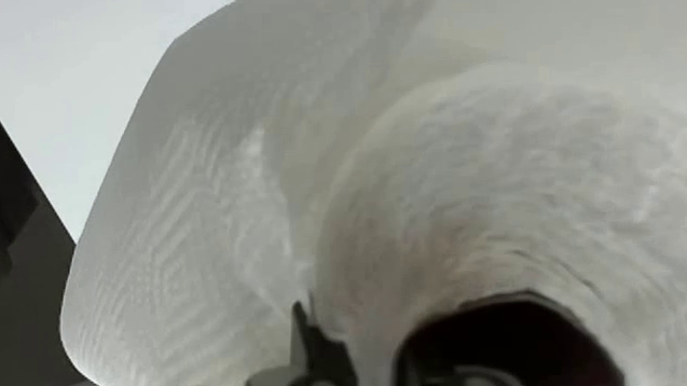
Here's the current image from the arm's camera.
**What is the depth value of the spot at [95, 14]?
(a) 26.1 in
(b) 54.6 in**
a

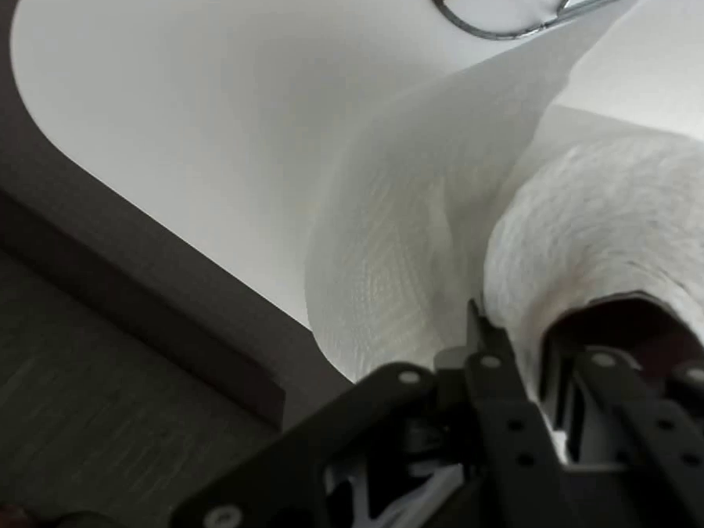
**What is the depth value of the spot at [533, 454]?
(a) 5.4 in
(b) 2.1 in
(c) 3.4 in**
c

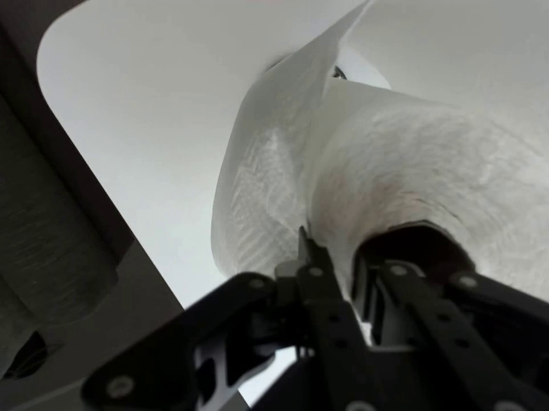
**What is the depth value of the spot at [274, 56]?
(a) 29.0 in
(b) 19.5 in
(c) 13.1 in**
b

